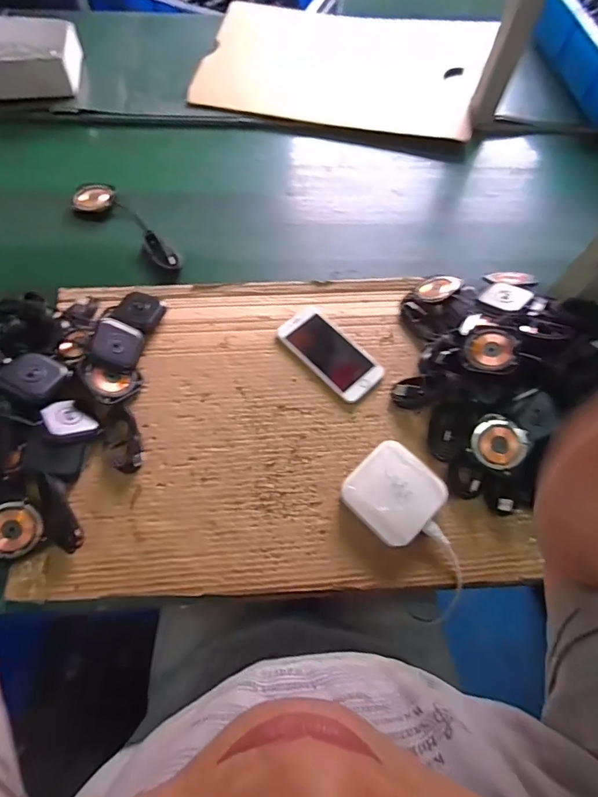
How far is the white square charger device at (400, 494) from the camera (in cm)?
48.1
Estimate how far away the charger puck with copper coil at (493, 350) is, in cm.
50.7
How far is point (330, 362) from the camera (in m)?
0.556
